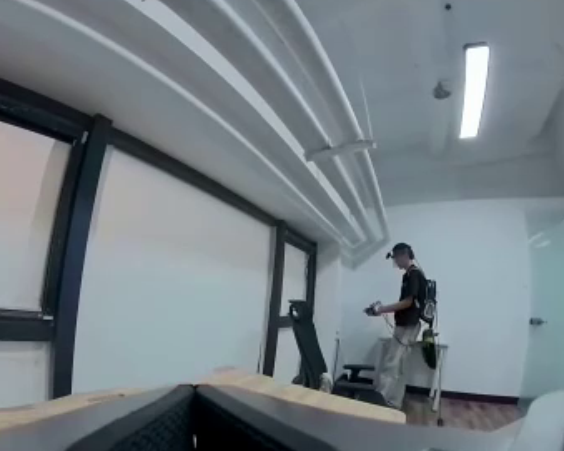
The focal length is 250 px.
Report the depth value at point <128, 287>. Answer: 38.5 inches
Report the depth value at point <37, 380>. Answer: 20.7 inches
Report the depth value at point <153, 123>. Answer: 39.3 inches
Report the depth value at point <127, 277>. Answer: 38.4 inches
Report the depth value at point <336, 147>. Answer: 62.9 inches
